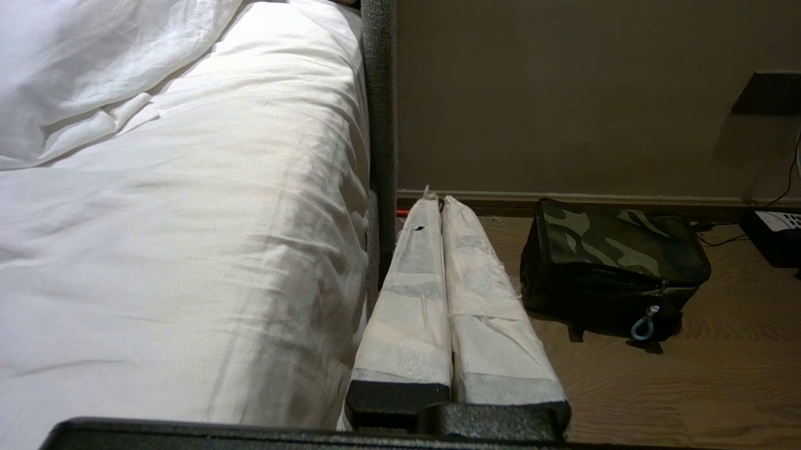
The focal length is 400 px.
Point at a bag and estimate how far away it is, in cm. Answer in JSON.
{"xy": [616, 269], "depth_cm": 75.2}
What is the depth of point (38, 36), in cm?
31.8
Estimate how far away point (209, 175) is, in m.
0.29
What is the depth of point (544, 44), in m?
0.80
